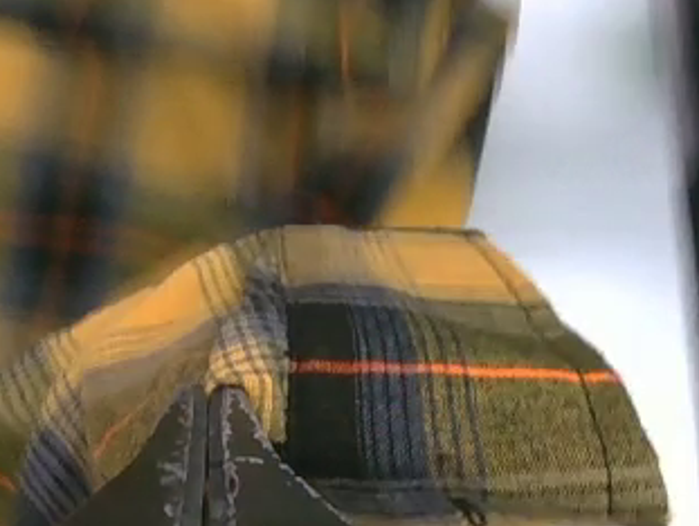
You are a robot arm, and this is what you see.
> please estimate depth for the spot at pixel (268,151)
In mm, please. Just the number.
379
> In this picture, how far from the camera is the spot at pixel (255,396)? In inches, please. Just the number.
5.4
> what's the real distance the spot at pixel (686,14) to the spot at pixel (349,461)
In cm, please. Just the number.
37.7
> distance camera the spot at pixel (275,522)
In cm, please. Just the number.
8.7
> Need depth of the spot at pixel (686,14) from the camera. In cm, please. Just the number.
44.4
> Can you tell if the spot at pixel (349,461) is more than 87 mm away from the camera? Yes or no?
yes
